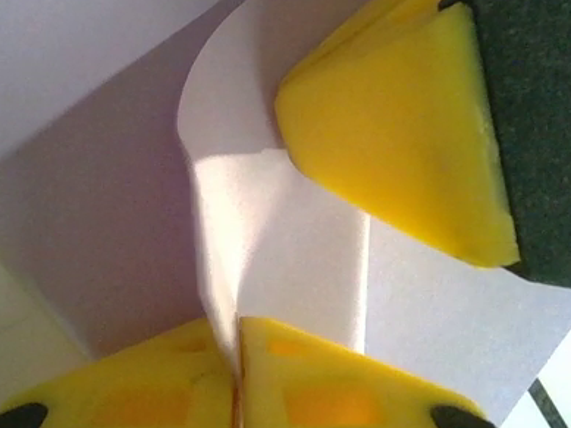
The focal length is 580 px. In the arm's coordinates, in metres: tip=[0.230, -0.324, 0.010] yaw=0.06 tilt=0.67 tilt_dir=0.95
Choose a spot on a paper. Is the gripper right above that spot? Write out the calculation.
Paper: pixel (281, 244)
Going straight down, the gripper lands at: (229, 340)
Offset right in the image ≈ 0.009 m
Offset up in the image ≈ 0.015 m
Image right, in the arm's axes = (cos(yaw), sin(yaw)) = (cos(0.06), sin(0.06)) = (0.998, 0.060)
Image up, in the arm's axes = (-sin(yaw), cos(yaw)) = (-0.060, 0.998)
Move = offset right · image right + offset up · image up = 0.009 · (0.998, 0.060) + 0.015 · (-0.060, 0.998) = (0.008, 0.016) m
New position = tip + move = (0.230, -0.324) + (0.008, 0.016) = (0.238, -0.308) m
Distance to move = √(0.008² + 0.016²) = 0.018 m
Lined up (within 0.02 m)? 0.018 < 0.02, so yes
